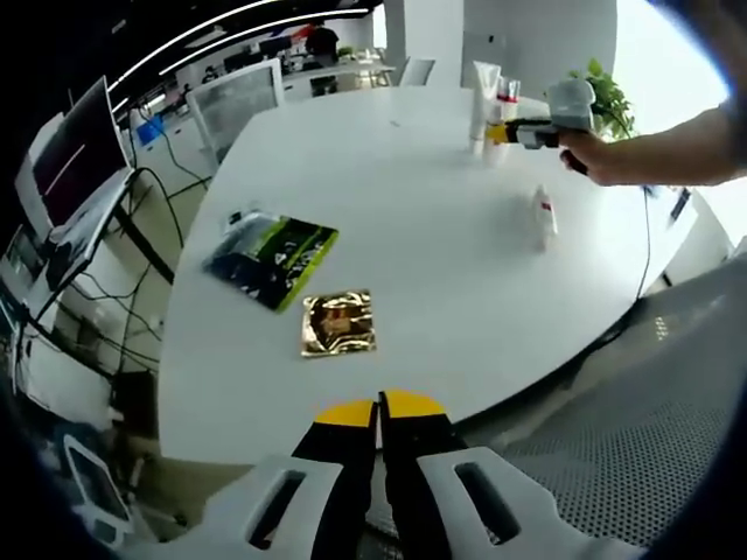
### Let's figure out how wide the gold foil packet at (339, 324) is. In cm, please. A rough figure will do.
About 6 cm

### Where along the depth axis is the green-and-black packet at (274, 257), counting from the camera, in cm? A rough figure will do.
About 26 cm

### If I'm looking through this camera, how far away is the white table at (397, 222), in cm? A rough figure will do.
About 29 cm

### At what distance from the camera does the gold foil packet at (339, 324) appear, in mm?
About 216 mm

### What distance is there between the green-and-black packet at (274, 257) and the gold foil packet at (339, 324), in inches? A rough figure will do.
About 5 in

